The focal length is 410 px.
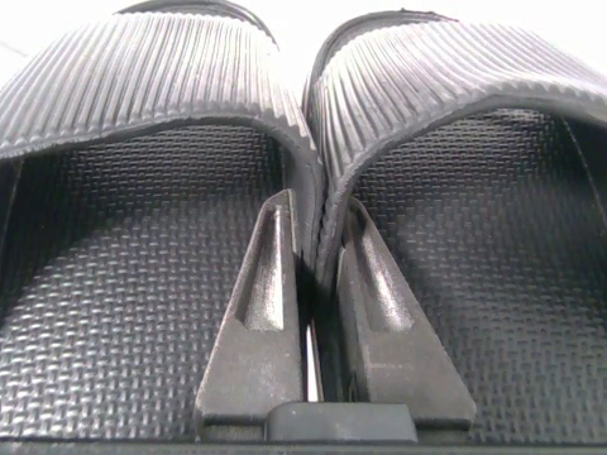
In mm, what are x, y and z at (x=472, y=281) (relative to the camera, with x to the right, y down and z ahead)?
(65, 21, 164)

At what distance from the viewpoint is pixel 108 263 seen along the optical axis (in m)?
0.15

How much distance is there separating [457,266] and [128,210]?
0.13m

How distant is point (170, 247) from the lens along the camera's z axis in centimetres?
15.3

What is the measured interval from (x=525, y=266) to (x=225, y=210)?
4.50 inches

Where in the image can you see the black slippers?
(133, 127)

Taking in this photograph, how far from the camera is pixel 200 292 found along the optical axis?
0.14 m

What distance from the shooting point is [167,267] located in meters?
0.15

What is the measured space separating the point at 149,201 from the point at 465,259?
0.13m

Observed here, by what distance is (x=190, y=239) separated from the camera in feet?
0.50

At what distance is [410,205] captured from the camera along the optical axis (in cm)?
16.9

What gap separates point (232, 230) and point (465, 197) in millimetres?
95

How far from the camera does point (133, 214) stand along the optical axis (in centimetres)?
15.9

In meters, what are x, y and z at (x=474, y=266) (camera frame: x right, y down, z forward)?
(0.066, 0.015, 0.164)

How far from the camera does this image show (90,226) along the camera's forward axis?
155 millimetres
